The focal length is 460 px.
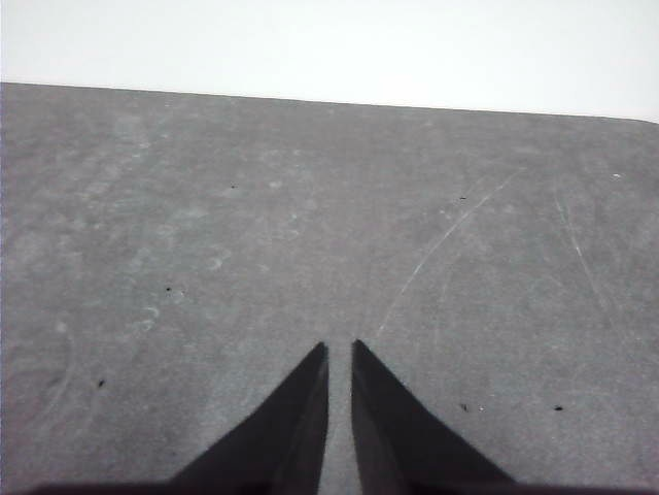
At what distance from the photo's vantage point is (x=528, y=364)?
0.282m

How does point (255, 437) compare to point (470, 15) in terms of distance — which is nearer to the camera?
point (255, 437)

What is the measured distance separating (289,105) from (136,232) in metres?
0.364

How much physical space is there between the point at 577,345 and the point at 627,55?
20.95 inches

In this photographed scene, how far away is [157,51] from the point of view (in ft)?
2.138

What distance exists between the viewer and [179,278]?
32.7cm

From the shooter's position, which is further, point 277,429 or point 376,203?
point 376,203

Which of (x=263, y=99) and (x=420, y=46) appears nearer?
(x=420, y=46)

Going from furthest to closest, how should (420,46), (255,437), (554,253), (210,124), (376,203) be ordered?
(420,46) → (210,124) → (376,203) → (554,253) → (255,437)

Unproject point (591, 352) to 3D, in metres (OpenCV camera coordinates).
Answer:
(0.160, 0.067, 0.294)

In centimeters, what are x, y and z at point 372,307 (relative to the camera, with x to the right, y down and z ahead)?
(2.4, 4.2, 31.6)

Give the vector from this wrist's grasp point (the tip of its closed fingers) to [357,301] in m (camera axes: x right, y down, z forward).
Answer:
(0.013, 0.009, 0.197)

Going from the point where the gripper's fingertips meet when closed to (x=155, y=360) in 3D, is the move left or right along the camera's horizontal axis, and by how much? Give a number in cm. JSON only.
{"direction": "left", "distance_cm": 10.4}

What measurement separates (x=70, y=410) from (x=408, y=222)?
0.941 feet

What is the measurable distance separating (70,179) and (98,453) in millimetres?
306

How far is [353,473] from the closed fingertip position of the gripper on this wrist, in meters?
0.122

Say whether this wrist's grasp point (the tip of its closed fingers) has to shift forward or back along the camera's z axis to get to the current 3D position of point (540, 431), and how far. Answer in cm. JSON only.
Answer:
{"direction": "forward", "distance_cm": 12.0}

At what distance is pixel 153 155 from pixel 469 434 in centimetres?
41.8

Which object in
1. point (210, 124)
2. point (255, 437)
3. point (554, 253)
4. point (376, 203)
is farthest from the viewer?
point (210, 124)

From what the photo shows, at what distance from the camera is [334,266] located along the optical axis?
0.352 metres

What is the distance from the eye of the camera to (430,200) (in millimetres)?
452

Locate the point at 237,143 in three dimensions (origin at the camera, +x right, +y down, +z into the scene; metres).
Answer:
(-0.116, -0.119, 0.540)

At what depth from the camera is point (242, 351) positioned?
0.276 m

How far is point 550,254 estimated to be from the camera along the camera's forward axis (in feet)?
1.267

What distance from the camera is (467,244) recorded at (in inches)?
15.32

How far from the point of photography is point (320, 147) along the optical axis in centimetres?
54.6

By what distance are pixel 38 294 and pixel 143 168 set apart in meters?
0.201
